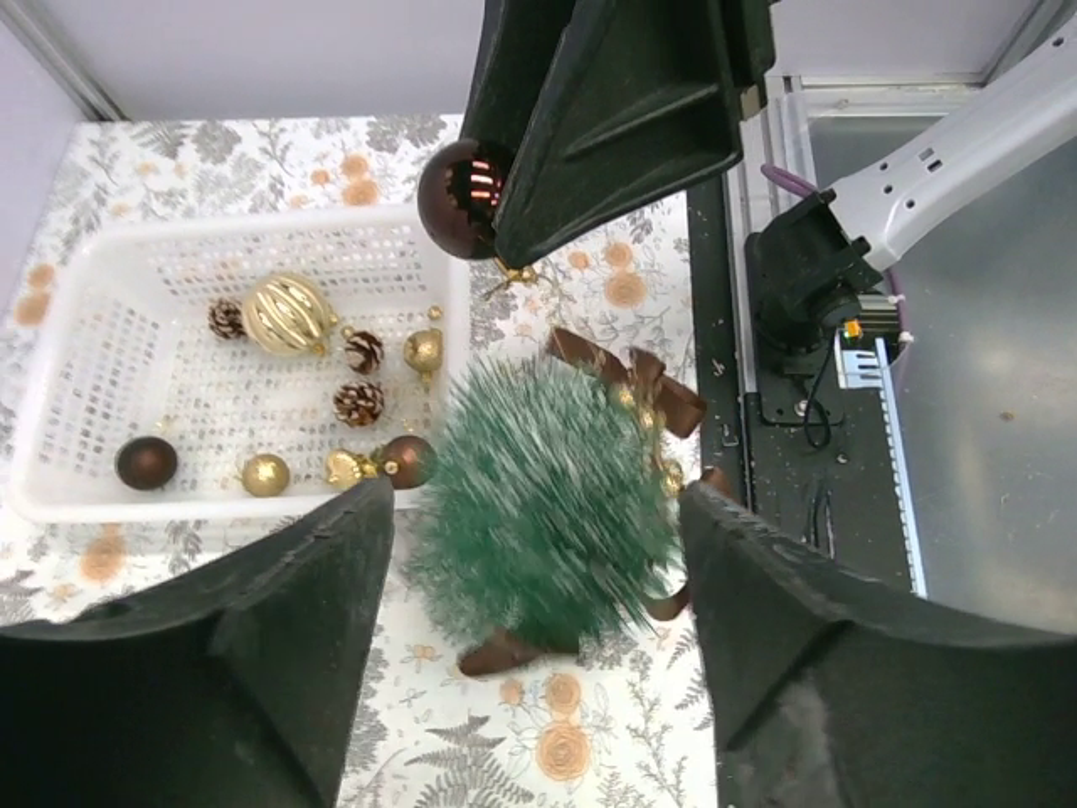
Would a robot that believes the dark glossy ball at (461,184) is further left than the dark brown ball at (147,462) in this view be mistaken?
yes
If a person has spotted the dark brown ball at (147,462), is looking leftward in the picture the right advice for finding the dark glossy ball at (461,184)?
no
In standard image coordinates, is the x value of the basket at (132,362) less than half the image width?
yes
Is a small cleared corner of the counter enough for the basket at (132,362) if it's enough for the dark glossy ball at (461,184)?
no
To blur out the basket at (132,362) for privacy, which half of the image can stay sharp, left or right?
right
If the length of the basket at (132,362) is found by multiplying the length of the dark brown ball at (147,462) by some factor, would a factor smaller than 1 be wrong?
yes
